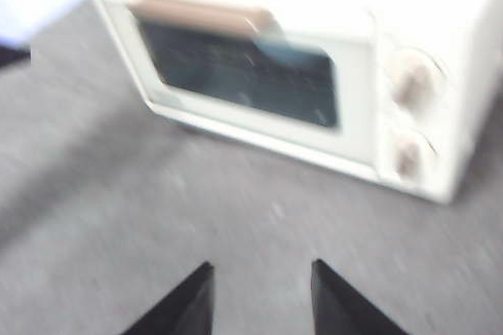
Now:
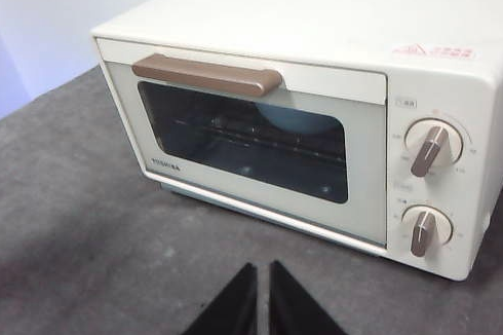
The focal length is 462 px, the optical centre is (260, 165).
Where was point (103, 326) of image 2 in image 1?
[123, 249]
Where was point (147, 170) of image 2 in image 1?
[151, 103]
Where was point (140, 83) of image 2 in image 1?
[138, 21]
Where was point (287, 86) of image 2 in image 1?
[280, 25]
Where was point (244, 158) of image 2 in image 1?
[243, 92]
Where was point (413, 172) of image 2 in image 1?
[398, 104]
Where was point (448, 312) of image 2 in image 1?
[431, 227]
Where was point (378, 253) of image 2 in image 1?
[369, 176]
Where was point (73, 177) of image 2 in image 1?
[80, 112]
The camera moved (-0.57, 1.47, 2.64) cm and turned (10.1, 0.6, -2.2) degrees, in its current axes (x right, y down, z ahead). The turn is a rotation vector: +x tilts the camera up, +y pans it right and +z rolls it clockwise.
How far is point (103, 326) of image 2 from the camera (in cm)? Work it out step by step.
In image 1: (123, 249)
Lens distortion: small
Without the rotation = (123, 249) rotated by (-10.1, -0.6, 2.2) degrees = (106, 331)
Parallax in y = 331 − 326 = 5 px, too small to triangulate
Estimated depth ≈ 41.3 cm
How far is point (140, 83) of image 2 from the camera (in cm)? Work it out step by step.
In image 1: (138, 21)
Lens distortion: small
Without the rotation = (138, 21) rotated by (-10.1, -0.6, 2.2) degrees = (142, 102)
Parallax in y = 102 − 83 = 19 px
Pixels from centre = 102 − 165 = -63 px
Depth = (focal length × move down − pixels from centre × move ahead) / parallax = (462 × 1.47 − (-63) × 2.64) / 19 = (679.14 − (-166.32)) / 19 = 845.46 / 19 = 44.5 cm
